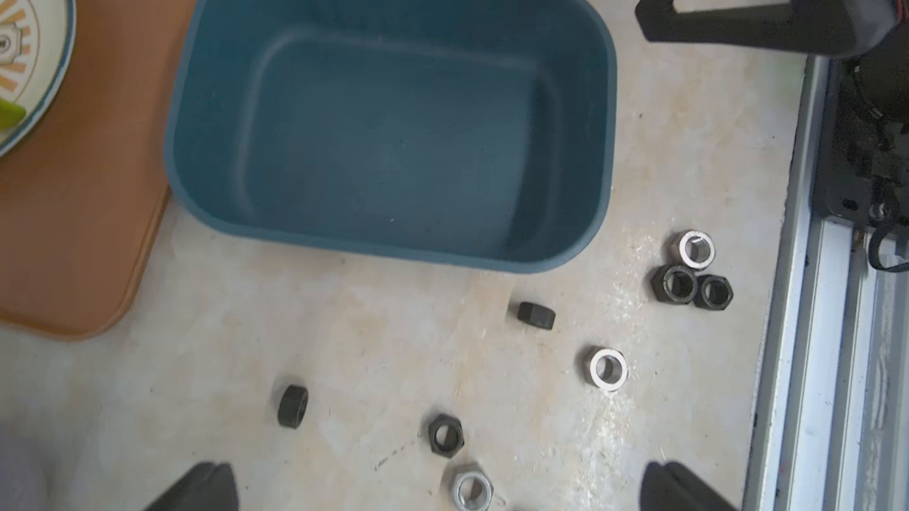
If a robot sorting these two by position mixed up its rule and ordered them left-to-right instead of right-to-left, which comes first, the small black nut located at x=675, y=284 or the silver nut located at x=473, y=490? The silver nut
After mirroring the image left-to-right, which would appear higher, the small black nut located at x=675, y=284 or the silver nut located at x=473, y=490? The small black nut
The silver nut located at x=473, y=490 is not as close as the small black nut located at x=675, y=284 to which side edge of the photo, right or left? Right
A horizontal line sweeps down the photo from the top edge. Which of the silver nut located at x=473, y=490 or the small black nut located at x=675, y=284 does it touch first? The small black nut
